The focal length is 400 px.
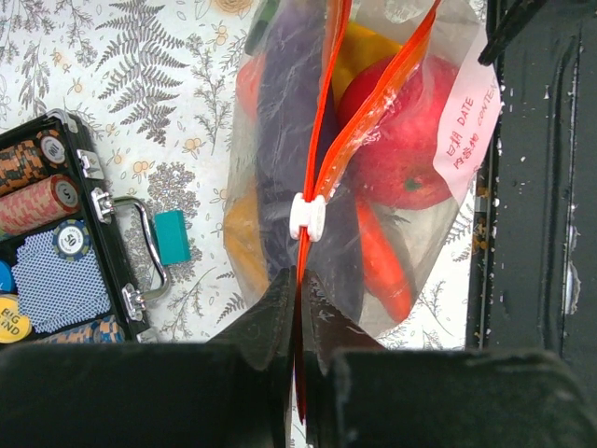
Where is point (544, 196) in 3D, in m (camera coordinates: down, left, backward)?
(-0.024, -0.212, -0.341)

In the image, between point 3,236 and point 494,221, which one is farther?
point 3,236

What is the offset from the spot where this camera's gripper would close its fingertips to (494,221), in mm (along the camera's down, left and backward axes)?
(-22, -173, -200)

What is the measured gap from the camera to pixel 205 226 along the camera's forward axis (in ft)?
1.29

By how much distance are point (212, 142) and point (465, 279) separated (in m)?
0.27

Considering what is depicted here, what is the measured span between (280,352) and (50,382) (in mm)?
48

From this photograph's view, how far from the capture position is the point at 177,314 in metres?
0.40

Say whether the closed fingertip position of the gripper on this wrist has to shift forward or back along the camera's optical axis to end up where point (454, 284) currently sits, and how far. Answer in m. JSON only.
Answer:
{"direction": "forward", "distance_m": 0.205}

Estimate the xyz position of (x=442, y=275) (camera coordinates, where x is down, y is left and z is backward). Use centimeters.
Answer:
(4.6, -12.9, -35.6)

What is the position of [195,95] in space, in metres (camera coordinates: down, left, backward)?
(-0.127, 0.102, -0.398)

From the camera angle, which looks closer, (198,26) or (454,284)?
(454,284)

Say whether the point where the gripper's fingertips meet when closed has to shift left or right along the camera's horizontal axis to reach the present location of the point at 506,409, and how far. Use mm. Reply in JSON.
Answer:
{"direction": "right", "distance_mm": 16}

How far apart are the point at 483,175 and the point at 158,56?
1.100 ft

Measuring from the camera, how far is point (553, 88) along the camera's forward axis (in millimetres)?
340

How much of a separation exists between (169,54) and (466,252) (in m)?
0.34

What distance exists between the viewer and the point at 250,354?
0.07 m

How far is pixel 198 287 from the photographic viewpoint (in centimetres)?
39.5

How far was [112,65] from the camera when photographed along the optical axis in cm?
41.3

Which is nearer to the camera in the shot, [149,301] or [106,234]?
[106,234]

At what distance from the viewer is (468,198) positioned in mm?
353

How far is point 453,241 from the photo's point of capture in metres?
0.35

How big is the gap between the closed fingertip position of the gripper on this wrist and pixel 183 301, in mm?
279

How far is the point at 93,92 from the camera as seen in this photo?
417mm

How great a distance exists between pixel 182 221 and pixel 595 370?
15.36 inches

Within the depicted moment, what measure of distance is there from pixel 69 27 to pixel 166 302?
0.31 m
